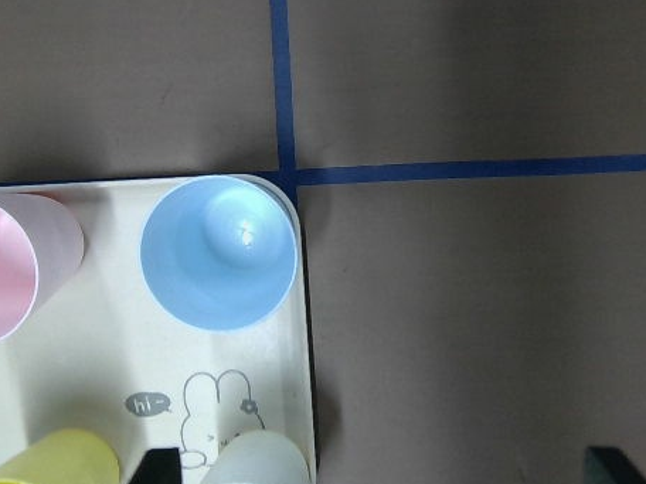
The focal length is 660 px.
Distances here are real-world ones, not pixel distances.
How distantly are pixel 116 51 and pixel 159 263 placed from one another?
0.135 m

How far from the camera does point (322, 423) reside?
1.368ft

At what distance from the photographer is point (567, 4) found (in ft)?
1.201

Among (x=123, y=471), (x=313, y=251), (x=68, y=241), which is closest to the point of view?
(x=68, y=241)

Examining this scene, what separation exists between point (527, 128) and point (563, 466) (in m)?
0.214

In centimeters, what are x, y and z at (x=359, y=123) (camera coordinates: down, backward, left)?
(-6.9, -38.3, -2.1)

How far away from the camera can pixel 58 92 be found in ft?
1.264

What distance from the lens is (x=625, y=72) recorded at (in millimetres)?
371

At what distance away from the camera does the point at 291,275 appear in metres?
0.328

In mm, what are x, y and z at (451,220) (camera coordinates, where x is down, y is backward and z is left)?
(-13, -390, -77)

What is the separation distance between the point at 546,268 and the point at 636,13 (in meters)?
0.155

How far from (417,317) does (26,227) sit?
8.79 inches

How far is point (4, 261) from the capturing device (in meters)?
0.387

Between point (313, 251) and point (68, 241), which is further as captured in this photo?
point (313, 251)

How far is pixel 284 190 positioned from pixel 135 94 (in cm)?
10.3

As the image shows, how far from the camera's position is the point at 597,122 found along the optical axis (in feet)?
1.236

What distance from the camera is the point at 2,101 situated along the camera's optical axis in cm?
38.7

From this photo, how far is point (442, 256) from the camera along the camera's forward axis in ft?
1.294

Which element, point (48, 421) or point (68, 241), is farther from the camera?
point (48, 421)

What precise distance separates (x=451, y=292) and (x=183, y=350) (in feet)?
0.553

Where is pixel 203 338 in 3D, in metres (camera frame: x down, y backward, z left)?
(0.060, -0.409, 0.074)

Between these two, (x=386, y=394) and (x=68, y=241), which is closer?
(x=68, y=241)

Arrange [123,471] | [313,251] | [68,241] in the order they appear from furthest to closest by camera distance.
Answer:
[123,471] → [313,251] → [68,241]
